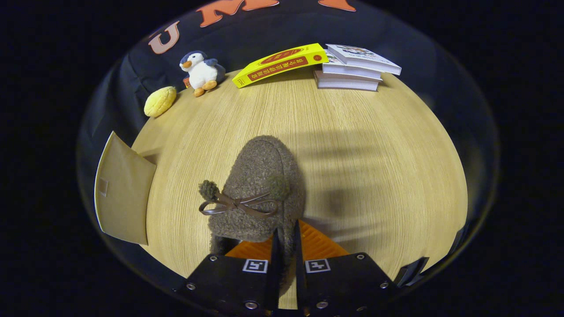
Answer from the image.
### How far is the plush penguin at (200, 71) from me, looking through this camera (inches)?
It's about 12.7 inches away.

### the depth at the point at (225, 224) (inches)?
Around 4.6 inches.

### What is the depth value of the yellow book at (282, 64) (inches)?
Roughly 10.5 inches.

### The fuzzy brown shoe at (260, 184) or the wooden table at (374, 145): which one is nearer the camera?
The fuzzy brown shoe is in front.

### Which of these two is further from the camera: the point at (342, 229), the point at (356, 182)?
I'd go with the point at (356, 182).

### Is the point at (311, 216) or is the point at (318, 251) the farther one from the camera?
It's the point at (311, 216).

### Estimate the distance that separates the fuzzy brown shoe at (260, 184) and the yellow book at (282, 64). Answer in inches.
12.8 inches or so.

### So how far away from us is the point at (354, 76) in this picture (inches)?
Roughly 9.8 inches from the viewpoint.

